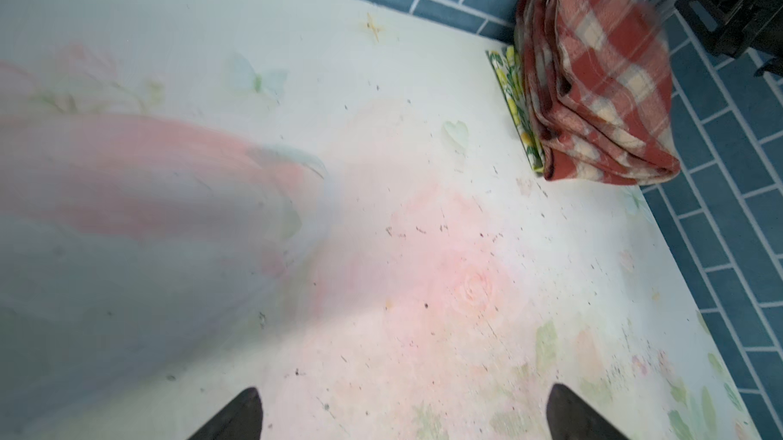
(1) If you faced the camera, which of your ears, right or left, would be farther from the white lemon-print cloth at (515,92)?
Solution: right
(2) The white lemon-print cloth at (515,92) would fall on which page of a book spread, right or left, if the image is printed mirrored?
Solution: left
